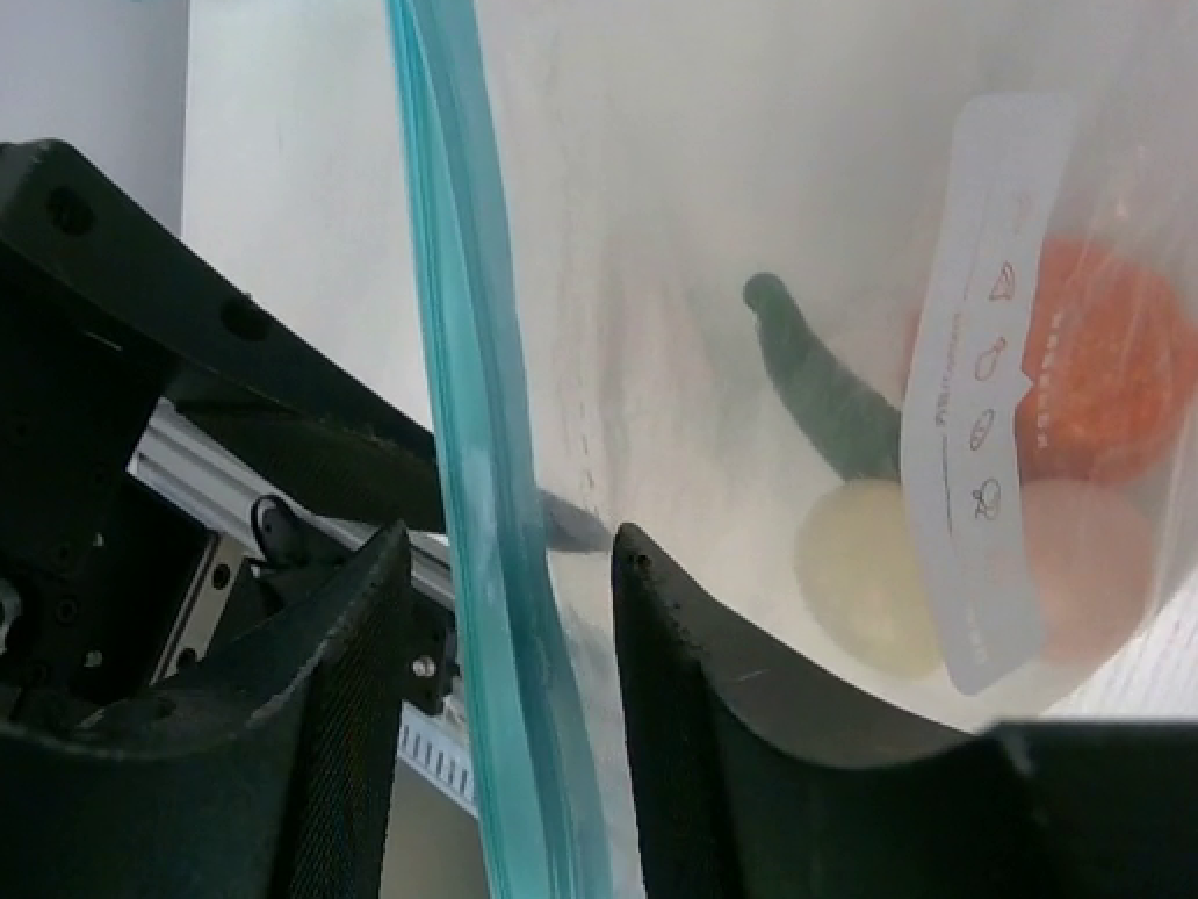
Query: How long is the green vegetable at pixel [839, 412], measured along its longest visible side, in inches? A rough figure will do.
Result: 3 inches.
